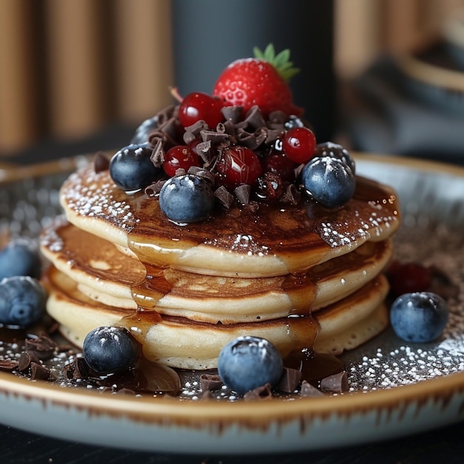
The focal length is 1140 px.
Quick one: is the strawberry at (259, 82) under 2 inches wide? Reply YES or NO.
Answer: YES
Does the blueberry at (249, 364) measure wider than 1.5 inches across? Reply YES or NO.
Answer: NO
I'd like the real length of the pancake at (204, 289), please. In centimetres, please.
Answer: 10 centimetres or so.
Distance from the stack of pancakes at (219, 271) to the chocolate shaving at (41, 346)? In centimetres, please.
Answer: Close to 6 centimetres.
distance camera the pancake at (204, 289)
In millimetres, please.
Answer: Depth: 323 millimetres.
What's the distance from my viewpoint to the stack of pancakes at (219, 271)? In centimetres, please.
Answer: Estimated at 32 centimetres.
